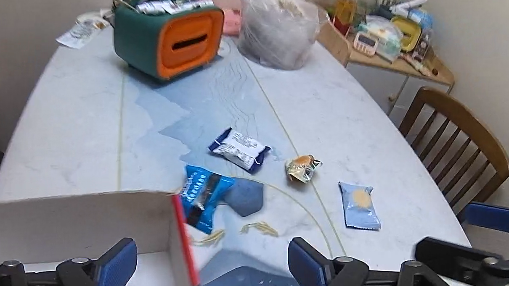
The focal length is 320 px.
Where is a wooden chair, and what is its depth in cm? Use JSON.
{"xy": [477, 132], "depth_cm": 77.9}
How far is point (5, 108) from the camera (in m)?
1.082
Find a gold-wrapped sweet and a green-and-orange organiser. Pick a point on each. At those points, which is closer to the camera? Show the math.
Gold-wrapped sweet: at (302, 167), depth ≈ 45.0 cm
Green-and-orange organiser: at (170, 40), depth ≈ 53.1 cm
Comparison: 45.0 < 53.1
Closer to the camera: gold-wrapped sweet
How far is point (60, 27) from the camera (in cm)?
91.0
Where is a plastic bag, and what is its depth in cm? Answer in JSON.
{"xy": [275, 22], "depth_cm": 65.7}
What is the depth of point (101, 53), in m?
0.660
